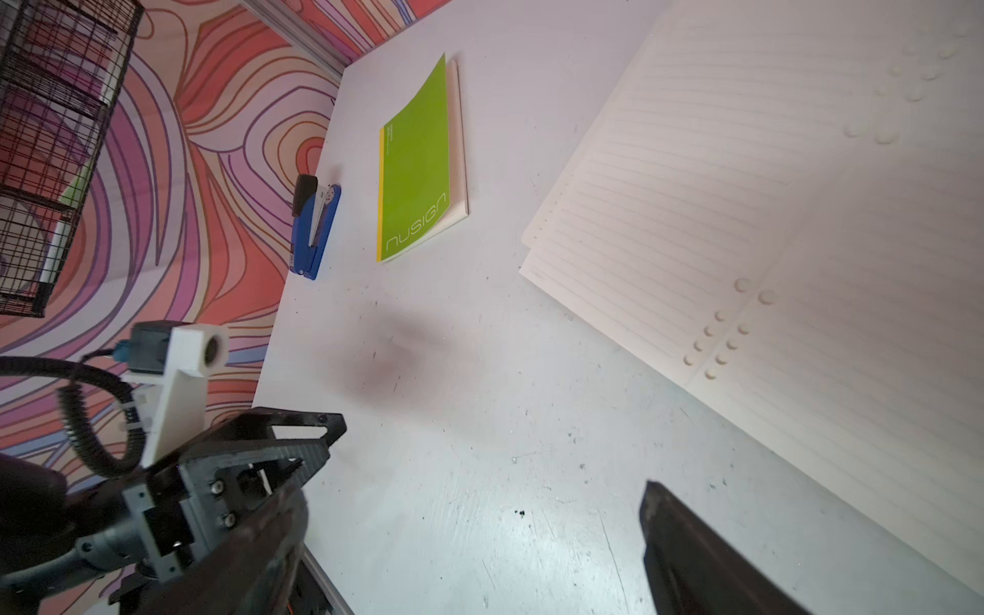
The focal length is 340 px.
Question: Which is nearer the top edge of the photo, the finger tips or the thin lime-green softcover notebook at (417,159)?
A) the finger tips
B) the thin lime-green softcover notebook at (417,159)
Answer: B)

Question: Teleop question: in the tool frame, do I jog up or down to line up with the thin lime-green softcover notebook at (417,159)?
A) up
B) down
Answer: A)

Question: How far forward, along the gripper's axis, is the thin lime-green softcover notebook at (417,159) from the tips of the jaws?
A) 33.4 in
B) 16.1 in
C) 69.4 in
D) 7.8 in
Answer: B)

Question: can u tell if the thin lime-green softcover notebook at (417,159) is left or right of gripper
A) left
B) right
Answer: A)

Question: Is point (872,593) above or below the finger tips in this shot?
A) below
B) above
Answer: A)

